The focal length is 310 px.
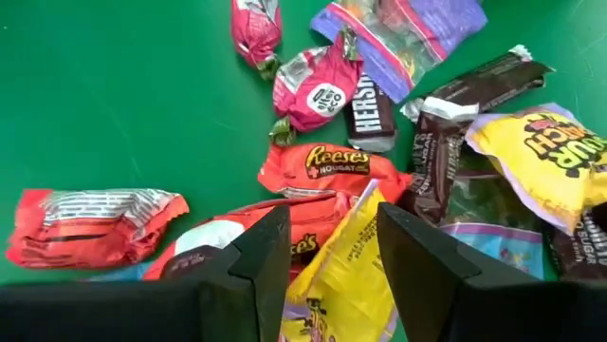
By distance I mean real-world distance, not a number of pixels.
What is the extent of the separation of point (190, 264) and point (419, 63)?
0.160 metres

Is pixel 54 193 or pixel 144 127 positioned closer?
pixel 54 193

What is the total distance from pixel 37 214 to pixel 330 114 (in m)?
0.142

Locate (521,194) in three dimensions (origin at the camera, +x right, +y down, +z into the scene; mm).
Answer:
(96, 11, 134)

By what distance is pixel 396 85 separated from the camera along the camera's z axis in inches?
6.64

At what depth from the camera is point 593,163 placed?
0.137 metres

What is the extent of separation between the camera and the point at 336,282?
0.118m

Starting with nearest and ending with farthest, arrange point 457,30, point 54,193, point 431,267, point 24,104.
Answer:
point 431,267 < point 54,193 < point 24,104 < point 457,30

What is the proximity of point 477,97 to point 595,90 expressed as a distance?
3.62 inches

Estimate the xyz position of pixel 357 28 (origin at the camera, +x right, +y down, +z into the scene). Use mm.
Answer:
(31, -80, 173)

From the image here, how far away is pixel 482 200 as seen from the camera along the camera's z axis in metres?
0.155

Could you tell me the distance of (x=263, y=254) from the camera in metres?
0.070

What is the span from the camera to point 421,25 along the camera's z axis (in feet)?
0.595

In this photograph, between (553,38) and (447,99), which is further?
(553,38)

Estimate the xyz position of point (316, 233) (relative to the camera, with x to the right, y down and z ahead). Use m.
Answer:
(0.006, 0.027, 0.131)

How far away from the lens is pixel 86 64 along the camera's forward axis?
17.0 cm

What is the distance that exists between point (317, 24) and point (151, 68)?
9.8cm

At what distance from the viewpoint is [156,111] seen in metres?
0.166

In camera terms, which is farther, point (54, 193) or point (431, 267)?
point (54, 193)

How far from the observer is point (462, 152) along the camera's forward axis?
0.553 feet

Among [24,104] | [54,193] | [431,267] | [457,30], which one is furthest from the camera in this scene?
[457,30]

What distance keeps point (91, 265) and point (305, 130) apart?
0.382 feet
